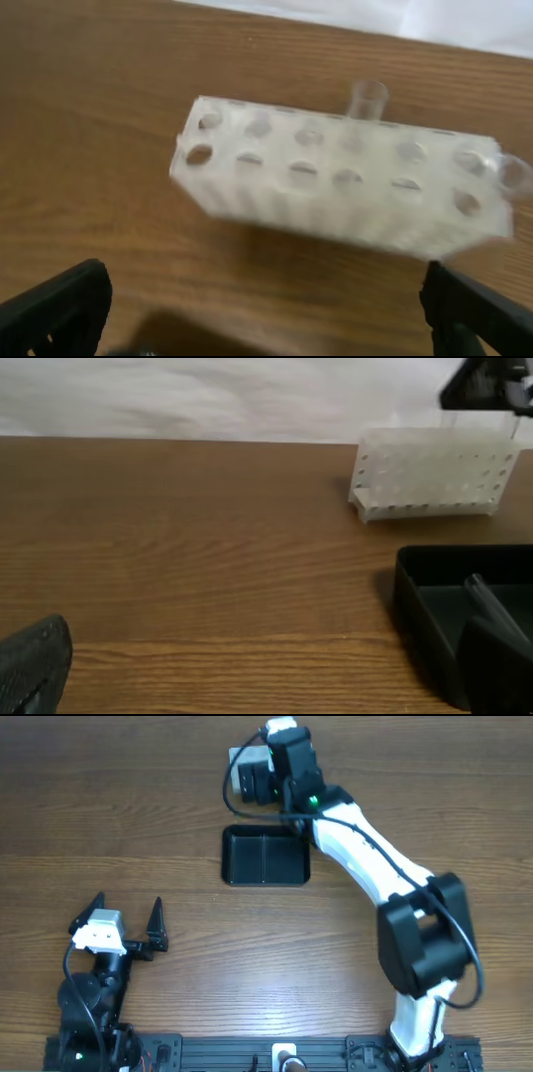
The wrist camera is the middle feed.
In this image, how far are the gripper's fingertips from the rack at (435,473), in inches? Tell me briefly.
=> The gap between the jaw tips and the rack at (435,473) is about 15.7 inches.
